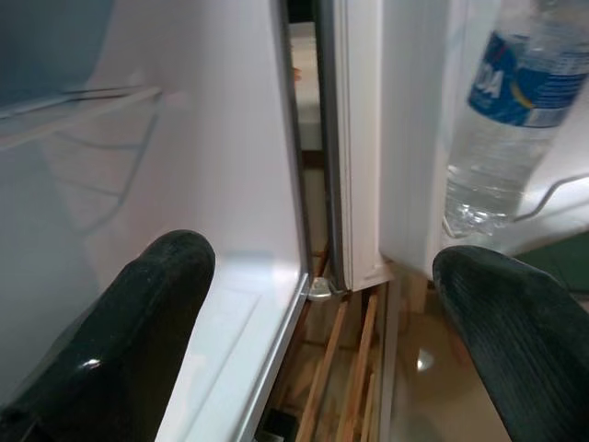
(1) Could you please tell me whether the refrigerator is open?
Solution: Yes, it is.
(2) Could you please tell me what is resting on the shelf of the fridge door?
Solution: A clear plastic water bottle
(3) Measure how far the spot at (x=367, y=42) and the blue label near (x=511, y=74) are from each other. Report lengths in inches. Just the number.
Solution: 4.1
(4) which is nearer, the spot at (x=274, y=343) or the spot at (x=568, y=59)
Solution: spot at (x=568, y=59)
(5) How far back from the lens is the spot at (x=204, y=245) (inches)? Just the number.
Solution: 3.8
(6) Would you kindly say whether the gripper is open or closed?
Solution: Open
